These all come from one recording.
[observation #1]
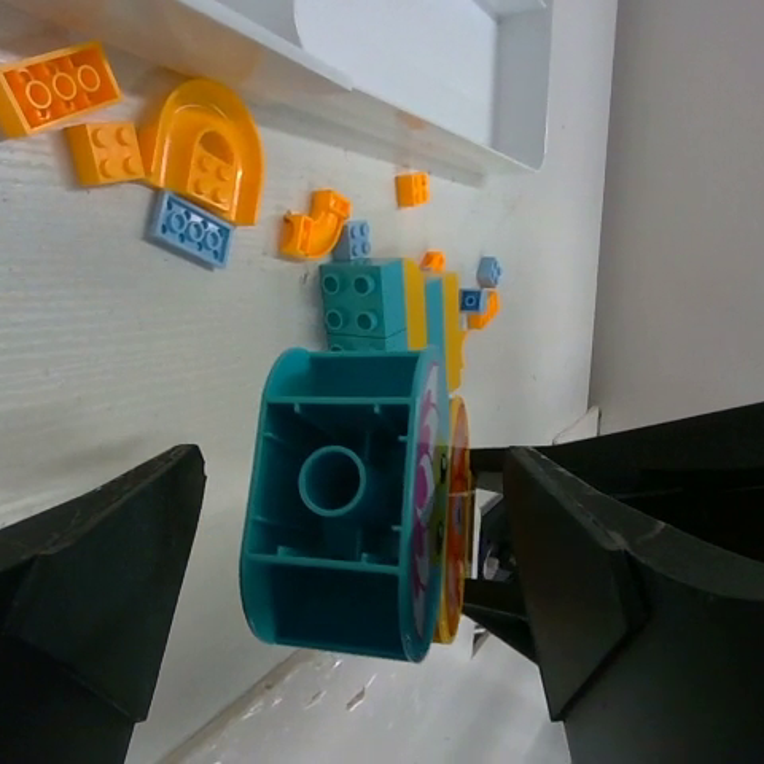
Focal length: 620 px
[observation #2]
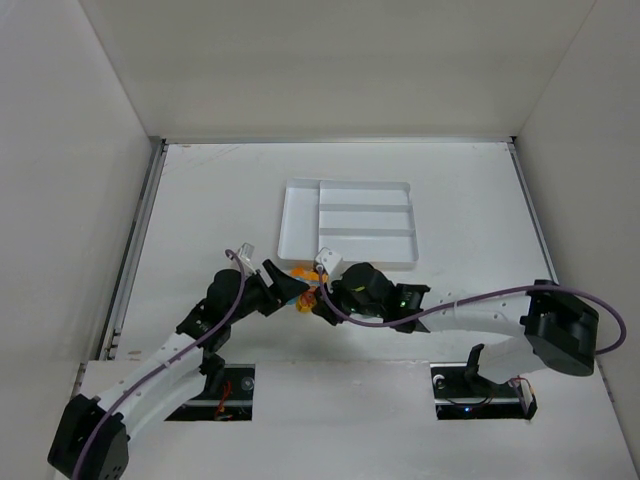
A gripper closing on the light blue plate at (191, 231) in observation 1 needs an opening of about 0.018 m.
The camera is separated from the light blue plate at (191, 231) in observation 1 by 0.210 m.
